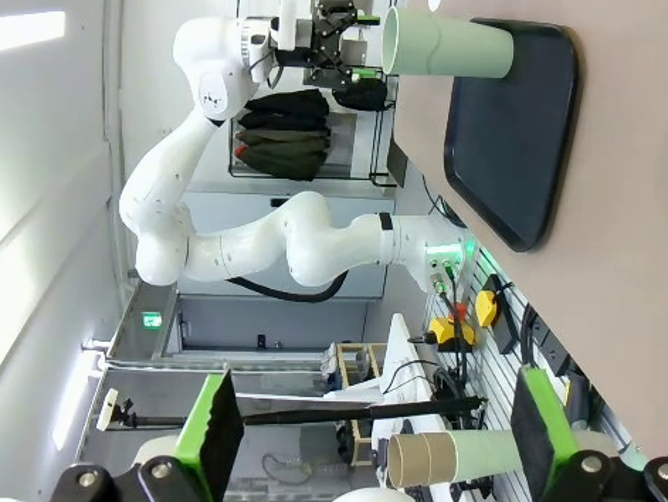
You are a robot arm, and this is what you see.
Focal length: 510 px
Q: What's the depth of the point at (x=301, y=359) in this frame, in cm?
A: 418.5 centimeters
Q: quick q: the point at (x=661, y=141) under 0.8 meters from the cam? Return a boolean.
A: true
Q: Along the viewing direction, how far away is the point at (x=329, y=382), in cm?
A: 370.1 centimeters
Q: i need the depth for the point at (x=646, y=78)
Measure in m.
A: 0.352 meters
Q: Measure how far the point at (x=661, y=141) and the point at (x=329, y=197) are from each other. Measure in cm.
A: 405.2 centimeters
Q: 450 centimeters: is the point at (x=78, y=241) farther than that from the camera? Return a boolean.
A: false
